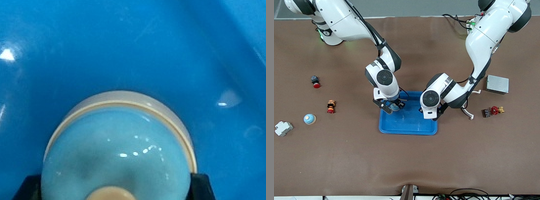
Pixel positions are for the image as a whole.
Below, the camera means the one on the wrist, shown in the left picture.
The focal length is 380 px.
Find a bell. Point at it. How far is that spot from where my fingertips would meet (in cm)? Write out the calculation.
Where the fingertips would meet: pixel (116, 191), depth ≈ 16.4 cm
Bell: pixel (116, 174), depth ≈ 13.0 cm
Forward = object depth − fingertip depth = 13.0 − 16.4 = -3.4 cm
Right of the fingertips ≈ 0.2 cm
Down from the fingertips ≈ -1.8 cm
Distance = √(forward² + right² + down²) = √((-3.4)² + 0.2² + (-1.8)²) = 3.9 cm
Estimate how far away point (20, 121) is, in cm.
16.7
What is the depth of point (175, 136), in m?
0.144
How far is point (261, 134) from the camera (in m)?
0.163
